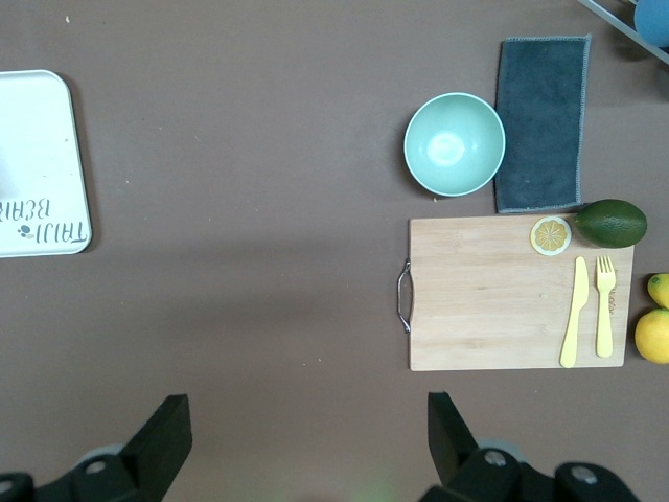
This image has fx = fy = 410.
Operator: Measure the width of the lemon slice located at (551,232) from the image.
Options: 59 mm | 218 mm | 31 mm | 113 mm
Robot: 59 mm
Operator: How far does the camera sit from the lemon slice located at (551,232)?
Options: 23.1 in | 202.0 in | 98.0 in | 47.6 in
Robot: 23.1 in
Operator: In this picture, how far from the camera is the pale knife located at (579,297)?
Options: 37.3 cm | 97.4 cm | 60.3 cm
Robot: 60.3 cm
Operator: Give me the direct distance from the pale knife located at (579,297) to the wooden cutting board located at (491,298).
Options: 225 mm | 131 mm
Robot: 131 mm
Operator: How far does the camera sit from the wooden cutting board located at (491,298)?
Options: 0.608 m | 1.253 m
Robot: 0.608 m
